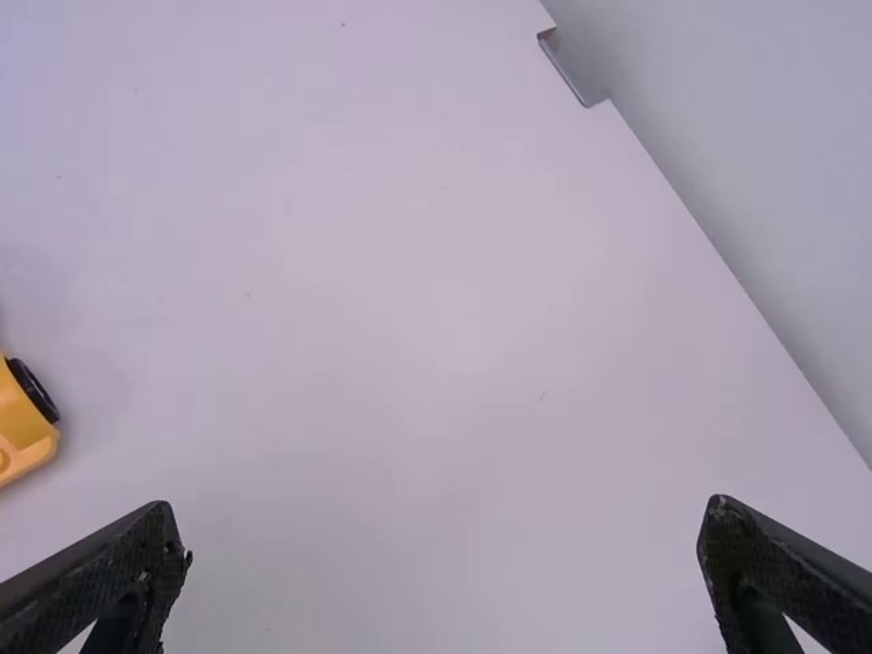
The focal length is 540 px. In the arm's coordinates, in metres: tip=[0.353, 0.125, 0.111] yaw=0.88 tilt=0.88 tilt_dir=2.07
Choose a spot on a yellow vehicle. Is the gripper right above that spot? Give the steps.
Yellow vehicle: at (22, 424)
Going straight down, the gripper lands at: (295, 527)
Offset right in the image: about -0.096 m
Offset up in the image: about 0.033 m
Image right, in the arm's axes = (cos(yaw), sin(yaw)) = (cos(0.88), sin(0.88)) = (0.637, 0.771)
Image up, in the arm's axes = (-sin(yaw), cos(yaw)) = (-0.771, 0.637)
Move = offset right * image right + offset up * image up = -0.096 * (0.637, 0.771) + 0.033 * (-0.771, 0.637) = (-0.087, -0.053) m
Goal = tip + move = (0.353, 0.125) + (-0.087, -0.053) = (0.266, 0.072) m
Distance to move = sqrt((-0.087)^2 + (-0.053)^2) = 0.102 m
Lined up (within 0.02 m)? 0.102 >= 0.02, so no
